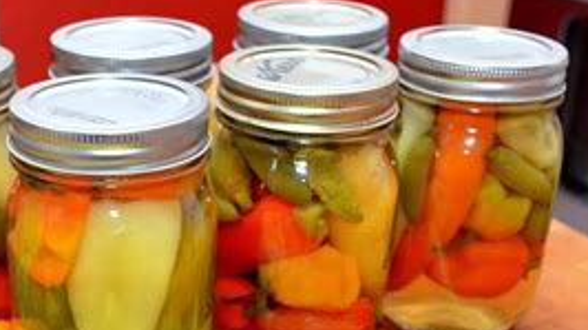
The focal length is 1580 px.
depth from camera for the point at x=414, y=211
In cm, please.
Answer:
Around 81.8 cm
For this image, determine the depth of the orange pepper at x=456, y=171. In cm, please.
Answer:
Around 79.7 cm
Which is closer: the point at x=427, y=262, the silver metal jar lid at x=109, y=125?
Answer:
The silver metal jar lid at x=109, y=125
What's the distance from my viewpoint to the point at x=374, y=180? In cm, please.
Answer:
Around 76.2 cm
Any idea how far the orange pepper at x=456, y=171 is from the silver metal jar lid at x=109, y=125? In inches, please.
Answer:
Around 7.9 in
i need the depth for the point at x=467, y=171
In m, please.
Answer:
Around 0.795 m
